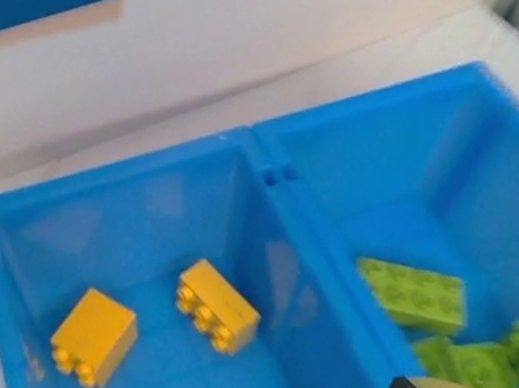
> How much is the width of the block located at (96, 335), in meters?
0.040 meters
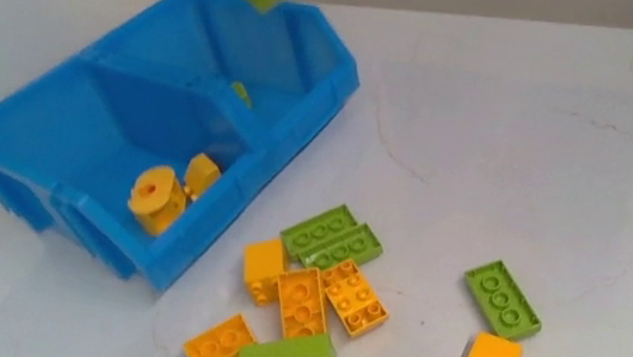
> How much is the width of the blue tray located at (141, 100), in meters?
0.342 meters
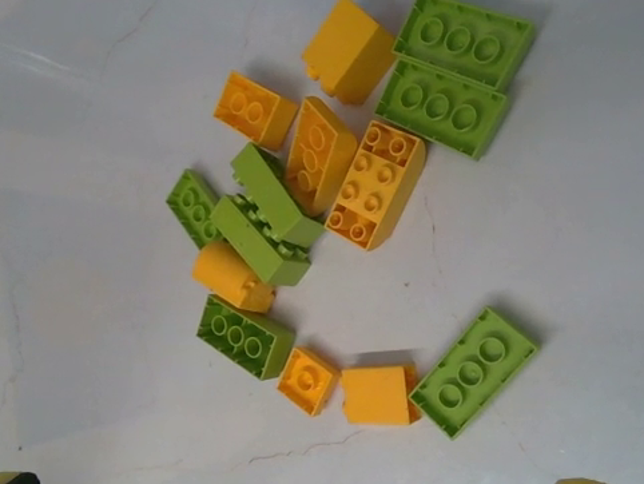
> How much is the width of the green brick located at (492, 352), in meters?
0.031 meters
